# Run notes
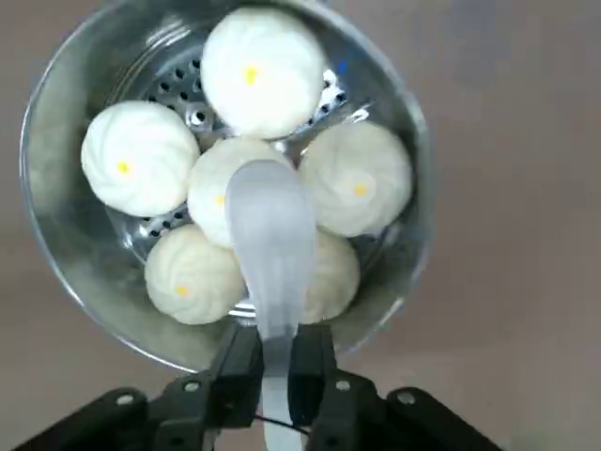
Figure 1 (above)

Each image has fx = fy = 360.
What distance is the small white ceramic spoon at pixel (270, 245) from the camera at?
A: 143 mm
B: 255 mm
A
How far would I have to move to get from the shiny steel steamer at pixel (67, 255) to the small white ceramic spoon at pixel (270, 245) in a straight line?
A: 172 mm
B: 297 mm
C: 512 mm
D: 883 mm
A
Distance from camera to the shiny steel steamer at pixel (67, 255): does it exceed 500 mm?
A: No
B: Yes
A
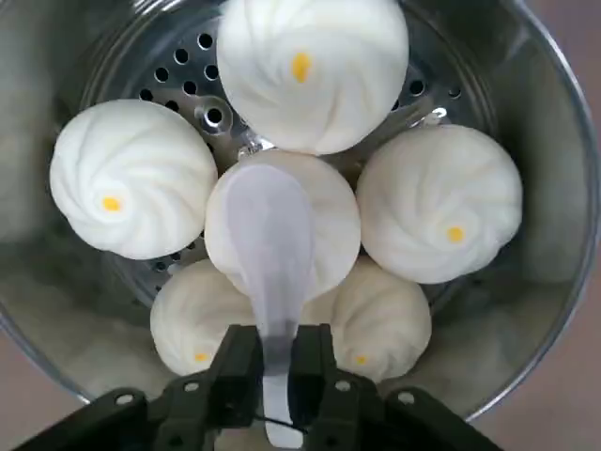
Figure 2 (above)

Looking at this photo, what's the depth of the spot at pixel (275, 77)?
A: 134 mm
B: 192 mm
A
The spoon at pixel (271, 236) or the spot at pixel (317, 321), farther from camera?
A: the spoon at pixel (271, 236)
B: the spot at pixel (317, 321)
B
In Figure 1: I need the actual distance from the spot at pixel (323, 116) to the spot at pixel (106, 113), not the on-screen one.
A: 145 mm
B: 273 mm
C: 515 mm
A
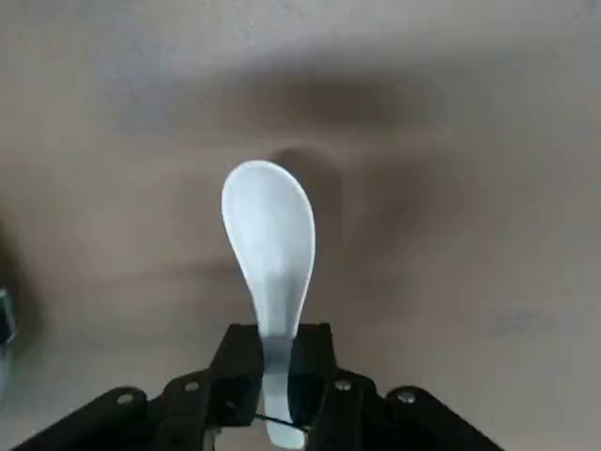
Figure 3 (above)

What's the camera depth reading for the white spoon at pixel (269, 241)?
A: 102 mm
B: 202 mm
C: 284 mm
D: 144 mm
D
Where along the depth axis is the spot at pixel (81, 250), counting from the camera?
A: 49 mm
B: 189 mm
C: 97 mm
B
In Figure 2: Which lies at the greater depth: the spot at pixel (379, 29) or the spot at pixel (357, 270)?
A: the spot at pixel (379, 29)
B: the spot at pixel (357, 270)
B
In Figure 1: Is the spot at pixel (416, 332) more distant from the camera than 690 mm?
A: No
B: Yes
A
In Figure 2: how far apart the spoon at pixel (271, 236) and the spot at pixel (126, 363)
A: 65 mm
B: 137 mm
B
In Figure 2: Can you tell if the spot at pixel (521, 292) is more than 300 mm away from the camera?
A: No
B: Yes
A
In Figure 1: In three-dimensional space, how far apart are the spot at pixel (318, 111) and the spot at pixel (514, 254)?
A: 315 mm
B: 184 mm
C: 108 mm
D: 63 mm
A
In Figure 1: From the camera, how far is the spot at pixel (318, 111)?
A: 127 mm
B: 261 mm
B
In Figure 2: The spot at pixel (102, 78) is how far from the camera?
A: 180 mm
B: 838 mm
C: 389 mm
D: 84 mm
A
